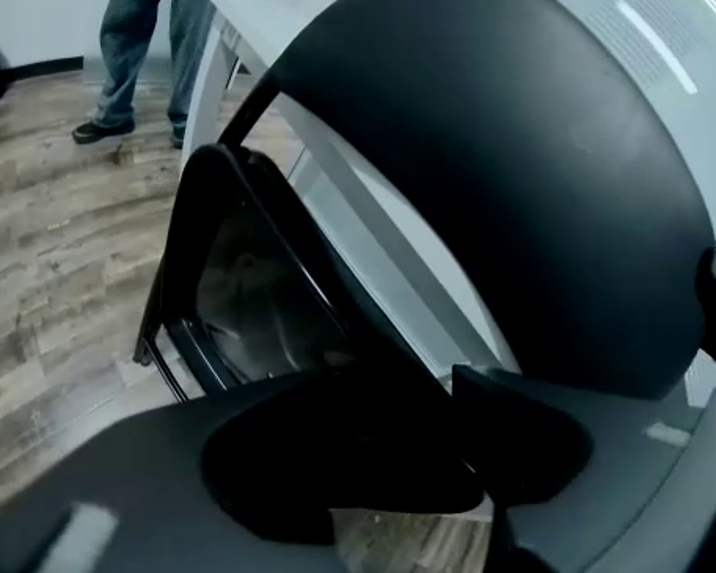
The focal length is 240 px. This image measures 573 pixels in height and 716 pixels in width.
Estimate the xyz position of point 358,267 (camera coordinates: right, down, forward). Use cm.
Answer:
(0.2, -8.7, 109.4)

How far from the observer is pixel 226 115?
1110 mm

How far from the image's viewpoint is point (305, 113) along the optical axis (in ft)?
0.678

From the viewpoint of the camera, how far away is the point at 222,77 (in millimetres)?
333

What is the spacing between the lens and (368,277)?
108.3 cm

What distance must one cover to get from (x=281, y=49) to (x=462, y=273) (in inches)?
11.71

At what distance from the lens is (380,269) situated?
1.021 metres

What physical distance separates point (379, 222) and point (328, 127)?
0.337ft

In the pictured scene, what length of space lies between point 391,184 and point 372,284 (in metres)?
0.907

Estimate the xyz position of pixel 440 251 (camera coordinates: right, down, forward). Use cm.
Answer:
(6.9, -2.9, 19.0)

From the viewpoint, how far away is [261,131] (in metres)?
1.133

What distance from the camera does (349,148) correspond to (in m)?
0.191

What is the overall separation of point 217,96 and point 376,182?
18.13 inches

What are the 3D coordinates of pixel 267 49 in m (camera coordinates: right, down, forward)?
(-0.113, -0.258, 0.185)

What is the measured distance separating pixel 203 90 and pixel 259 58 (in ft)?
0.846

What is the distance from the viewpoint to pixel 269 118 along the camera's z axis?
1069mm

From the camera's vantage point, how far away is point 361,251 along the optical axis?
104.3 centimetres
